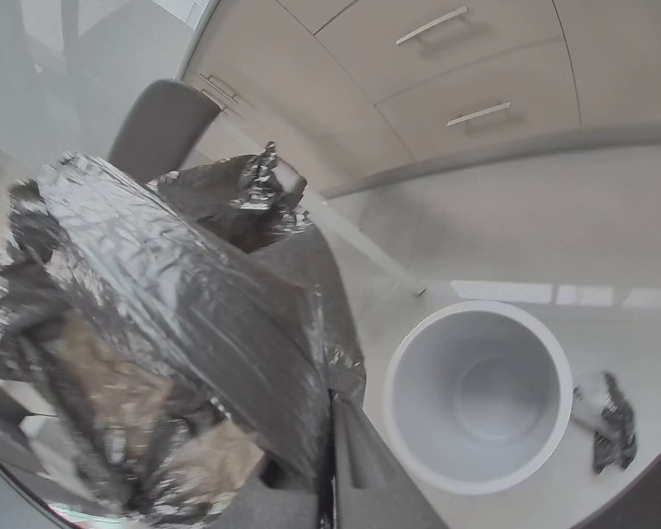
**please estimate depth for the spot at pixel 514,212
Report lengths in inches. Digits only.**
20.9

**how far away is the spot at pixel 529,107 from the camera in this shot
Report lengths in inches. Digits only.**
15.3

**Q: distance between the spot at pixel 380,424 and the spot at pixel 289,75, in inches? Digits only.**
35.5

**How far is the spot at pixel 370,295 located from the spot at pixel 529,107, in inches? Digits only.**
25.2

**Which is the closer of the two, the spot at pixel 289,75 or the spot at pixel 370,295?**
spot at pixel 289,75

